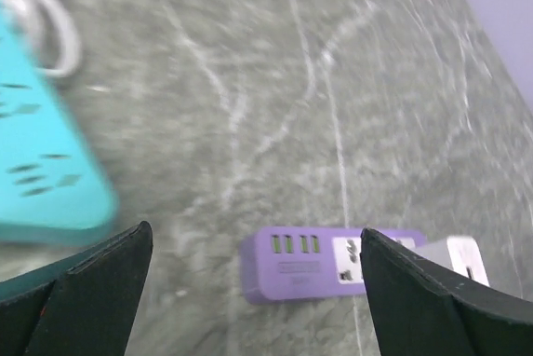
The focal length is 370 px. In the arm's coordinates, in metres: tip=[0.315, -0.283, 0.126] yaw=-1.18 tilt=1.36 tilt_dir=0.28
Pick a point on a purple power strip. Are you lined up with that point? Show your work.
Purple power strip: at (290, 263)
Going straight down, the gripper lands at: (184, 284)
Offset right in the image ≈ 0.063 m
Offset up in the image ≈ 0.015 m
Image right, in the arm's axes = (cos(yaw), sin(yaw)) = (cos(-1.18), sin(-1.18)) = (0.381, -0.925)
Image up, in the arm's axes = (-sin(yaw), cos(yaw)) = (0.925, 0.381)
Move = offset right × image right + offset up × image up = 0.063 × (0.381, -0.925) + 0.015 × (0.925, 0.381) = (0.038, -0.053) m
Target = tip + move = (0.315, -0.283) + (0.038, -0.053) = (0.353, -0.336) m
Distance to move = √(0.038² + (-0.053)²) = 0.065 m
Lined up (within 0.02 m)? 0.065 ≥ 0.02, so no
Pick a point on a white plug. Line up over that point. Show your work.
White plug: at (455, 253)
Going straight down, the gripper lands at: (184, 284)
Offset right in the image ≈ 0.155 m
Offset up in the image ≈ 0.020 m
Image right, in the arm's axes = (cos(yaw), sin(yaw)) = (cos(-1.18), sin(-1.18)) = (0.381, -0.925)
Image up, in the arm's axes = (-sin(yaw), cos(yaw)) = (0.925, 0.381)
Move = offset right × image right + offset up × image up = 0.155 × (0.381, -0.925) + 0.020 × (0.925, 0.381) = (0.078, -0.136) m
Target = tip + move = (0.315, -0.283) + (0.078, -0.136) = (0.393, -0.419) m
Distance to move = √(0.078² + (-0.136)²) = 0.157 m
Lined up before moving (within 0.02 m)? 0.157 ≥ 0.02, so no
